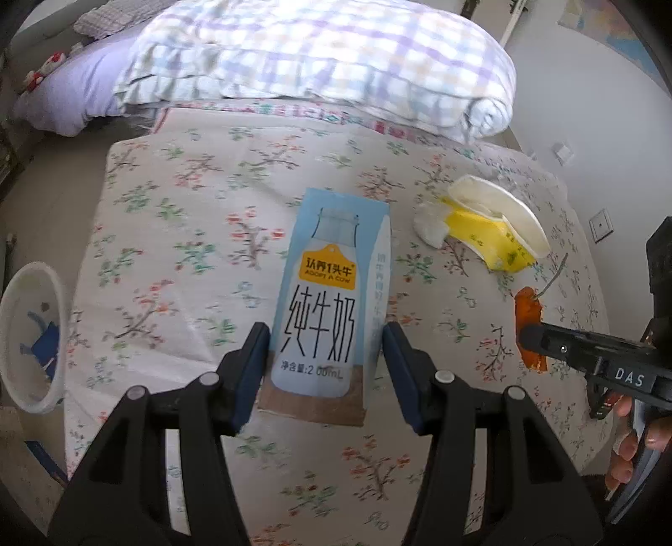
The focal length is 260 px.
Looking at the point at x=135, y=254 and the point at x=358, y=93, the camera sits closer to the point at x=135, y=254.
From where the picture was taken, the point at x=483, y=339 is about 0.20 m away.
The distance from the camera to the point at x=248, y=358 is 0.09 m.
